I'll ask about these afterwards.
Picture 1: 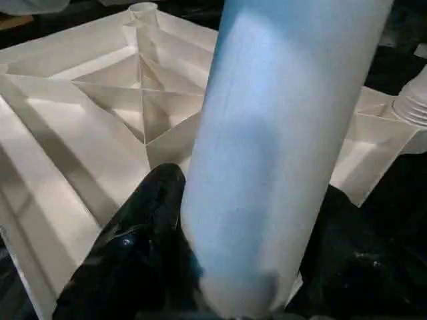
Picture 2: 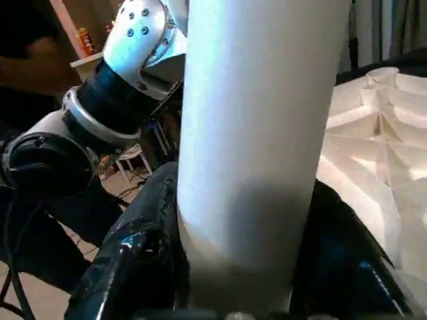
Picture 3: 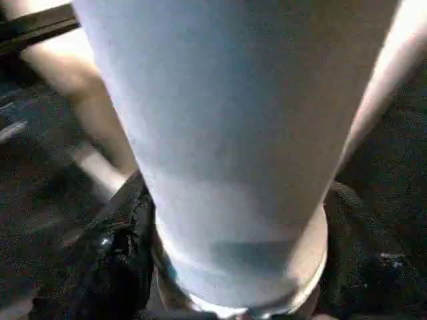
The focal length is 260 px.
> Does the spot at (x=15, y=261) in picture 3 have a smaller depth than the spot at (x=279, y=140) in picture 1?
no
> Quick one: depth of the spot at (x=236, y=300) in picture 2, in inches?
3.1 inches
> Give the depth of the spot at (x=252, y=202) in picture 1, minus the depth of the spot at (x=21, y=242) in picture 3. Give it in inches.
-3.7 inches
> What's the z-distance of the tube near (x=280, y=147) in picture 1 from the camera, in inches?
2.5 inches
